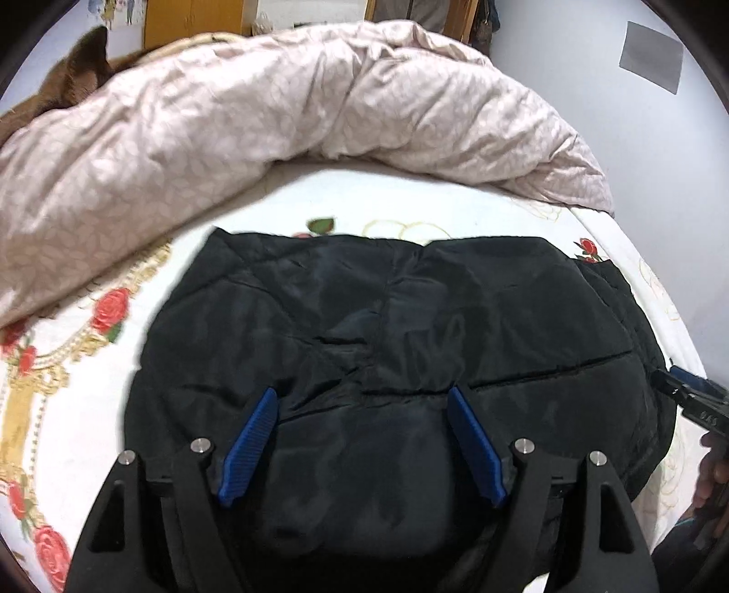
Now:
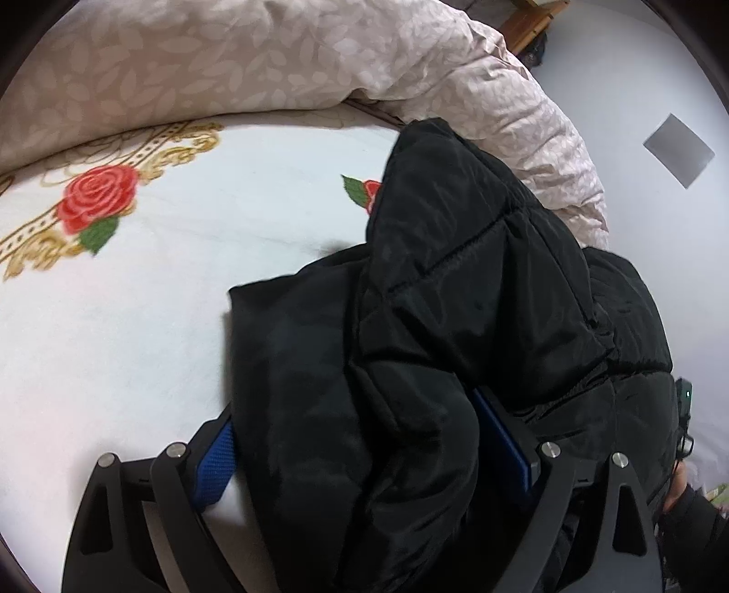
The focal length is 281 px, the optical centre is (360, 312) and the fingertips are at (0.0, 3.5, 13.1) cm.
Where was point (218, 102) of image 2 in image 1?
[163, 226]
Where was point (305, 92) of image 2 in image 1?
[223, 187]
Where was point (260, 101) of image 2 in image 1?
[191, 211]
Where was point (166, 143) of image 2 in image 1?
[141, 264]
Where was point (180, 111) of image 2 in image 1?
[144, 240]
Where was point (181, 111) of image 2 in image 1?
[144, 240]
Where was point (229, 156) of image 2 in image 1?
[177, 264]
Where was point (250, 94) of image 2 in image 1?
[181, 211]
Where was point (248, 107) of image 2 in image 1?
[187, 218]
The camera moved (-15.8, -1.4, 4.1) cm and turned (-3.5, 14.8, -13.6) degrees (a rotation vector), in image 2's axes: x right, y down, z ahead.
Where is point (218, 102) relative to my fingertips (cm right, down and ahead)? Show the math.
Same point in image 1: (163, 226)
Lens distortion: too large to triangulate
Depth ≈ 16.0 cm
Right of the camera ≈ -11.8 cm
Down from the camera ≈ -17.3 cm
Offset = (right, down, depth) − fingertips = (-11.8, -17.3, 16.0) − (0.0, 3.5, 13.1) = (-11.8, -20.8, 2.9) cm
Between the fingers? no
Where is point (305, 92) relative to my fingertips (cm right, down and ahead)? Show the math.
Same point in image 1: (223, 187)
Lens distortion: too large to triangulate
Depth ≈ 20.7 cm
Right of the camera ≈ -5.3 cm
Down from the camera ≈ -21.3 cm
Offset = (right, down, depth) − fingertips = (-5.3, -21.3, 20.7) − (0.0, 3.5, 13.1) = (-5.3, -24.8, 7.6) cm
Between the fingers? no
